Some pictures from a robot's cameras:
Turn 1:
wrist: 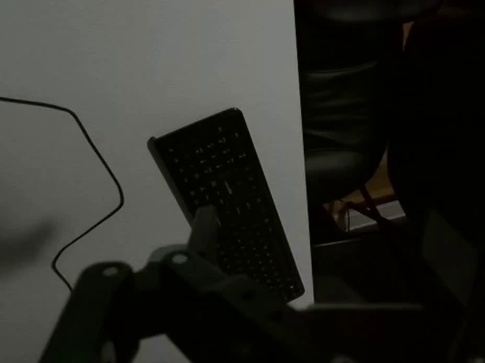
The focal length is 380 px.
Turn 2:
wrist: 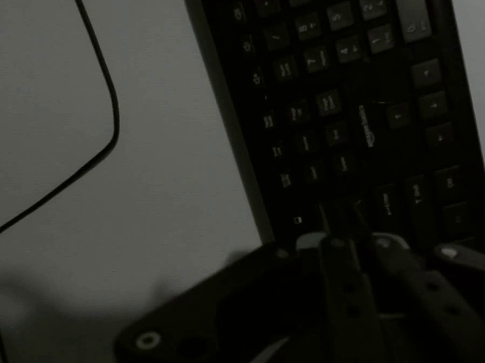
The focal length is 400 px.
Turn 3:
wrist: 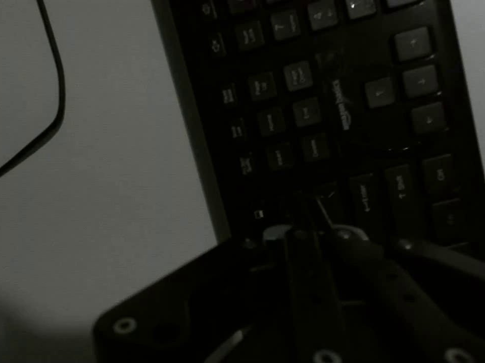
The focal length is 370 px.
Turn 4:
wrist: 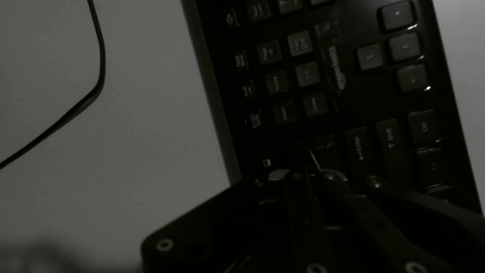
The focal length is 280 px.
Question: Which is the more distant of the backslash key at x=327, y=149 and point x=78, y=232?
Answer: point x=78, y=232

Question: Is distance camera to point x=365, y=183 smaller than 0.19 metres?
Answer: Yes

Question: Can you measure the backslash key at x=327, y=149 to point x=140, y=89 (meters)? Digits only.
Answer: 0.140

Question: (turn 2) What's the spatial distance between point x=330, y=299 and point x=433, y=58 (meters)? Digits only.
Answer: 0.190

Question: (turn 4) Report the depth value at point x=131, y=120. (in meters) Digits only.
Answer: 0.211

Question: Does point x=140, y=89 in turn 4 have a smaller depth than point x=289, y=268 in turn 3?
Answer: No

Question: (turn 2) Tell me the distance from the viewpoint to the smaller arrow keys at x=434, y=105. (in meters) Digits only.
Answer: 0.231

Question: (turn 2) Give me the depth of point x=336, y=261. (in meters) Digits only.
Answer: 0.114

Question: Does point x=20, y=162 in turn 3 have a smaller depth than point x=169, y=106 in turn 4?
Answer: No

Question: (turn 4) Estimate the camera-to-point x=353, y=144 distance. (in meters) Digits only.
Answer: 0.172

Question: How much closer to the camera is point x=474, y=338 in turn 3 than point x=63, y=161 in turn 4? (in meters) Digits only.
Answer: 0.150

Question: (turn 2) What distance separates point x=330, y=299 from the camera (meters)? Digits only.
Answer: 0.092

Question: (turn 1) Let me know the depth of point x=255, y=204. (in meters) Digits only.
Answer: 0.655

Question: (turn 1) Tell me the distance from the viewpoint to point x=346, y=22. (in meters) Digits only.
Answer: 0.757

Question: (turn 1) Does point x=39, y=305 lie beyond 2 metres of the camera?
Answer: No

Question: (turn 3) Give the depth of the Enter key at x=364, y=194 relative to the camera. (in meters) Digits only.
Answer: 0.200

